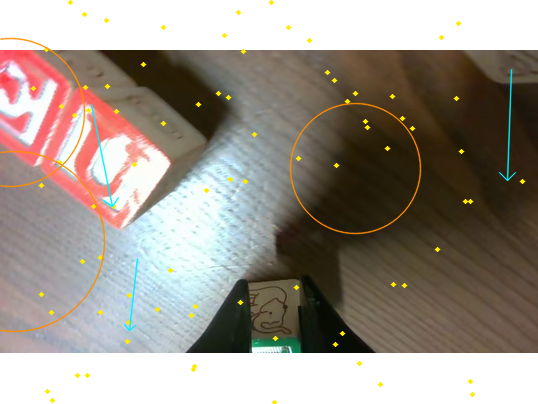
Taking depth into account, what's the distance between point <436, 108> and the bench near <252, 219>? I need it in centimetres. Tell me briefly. Looks like 7.3 centimetres.
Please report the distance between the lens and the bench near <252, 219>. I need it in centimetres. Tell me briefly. Estimated at 10.9 centimetres.
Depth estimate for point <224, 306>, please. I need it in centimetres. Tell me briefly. Close to 7.4 centimetres.
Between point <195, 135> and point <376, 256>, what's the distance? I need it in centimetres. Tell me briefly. Looks like 8.2 centimetres.
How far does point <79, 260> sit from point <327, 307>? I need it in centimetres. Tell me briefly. About 12.2 centimetres.
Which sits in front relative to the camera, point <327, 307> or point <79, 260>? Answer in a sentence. That would be point <327, 307>.
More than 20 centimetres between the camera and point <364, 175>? no
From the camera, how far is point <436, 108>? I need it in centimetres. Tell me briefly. Roughly 8.5 centimetres from the viewpoint.
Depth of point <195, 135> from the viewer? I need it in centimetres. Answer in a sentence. Its depth is about 9.4 centimetres.
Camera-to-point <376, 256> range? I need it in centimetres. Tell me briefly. 10.7 centimetres or so.
